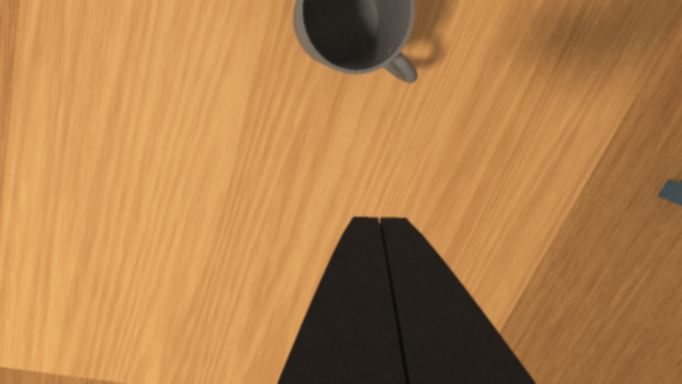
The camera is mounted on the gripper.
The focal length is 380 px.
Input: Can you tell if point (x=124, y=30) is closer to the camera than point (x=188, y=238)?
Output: yes
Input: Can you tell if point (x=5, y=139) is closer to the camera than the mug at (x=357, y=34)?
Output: no
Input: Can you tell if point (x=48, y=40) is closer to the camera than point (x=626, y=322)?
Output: yes
